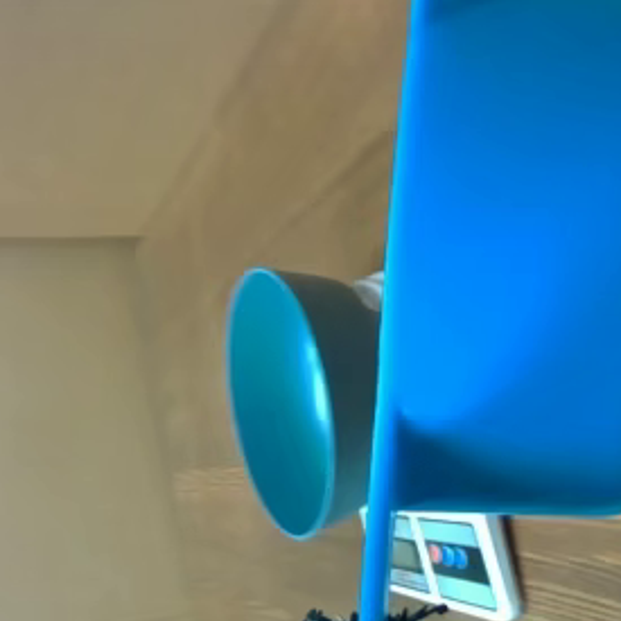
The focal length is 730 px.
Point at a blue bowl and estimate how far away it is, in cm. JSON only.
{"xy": [301, 479], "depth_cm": 50.1}
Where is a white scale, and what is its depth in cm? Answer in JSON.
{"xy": [450, 570], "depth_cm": 45.8}
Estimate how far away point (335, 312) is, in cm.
40.1
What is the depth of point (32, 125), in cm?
69.9
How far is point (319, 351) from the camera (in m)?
0.379
